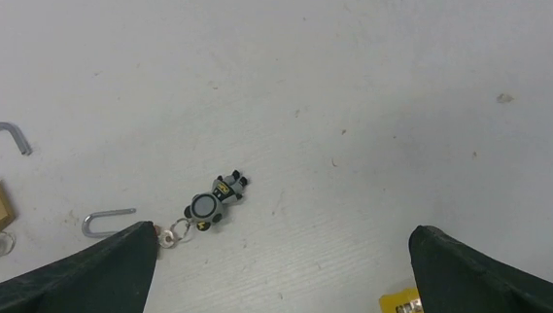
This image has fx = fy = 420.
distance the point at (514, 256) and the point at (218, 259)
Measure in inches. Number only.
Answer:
9.2
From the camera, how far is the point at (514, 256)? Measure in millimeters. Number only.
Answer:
300
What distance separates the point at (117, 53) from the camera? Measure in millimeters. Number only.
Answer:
454
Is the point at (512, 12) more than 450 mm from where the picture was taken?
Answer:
Nope
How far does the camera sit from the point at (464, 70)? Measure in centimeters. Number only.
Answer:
35.3
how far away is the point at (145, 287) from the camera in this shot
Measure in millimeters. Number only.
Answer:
140
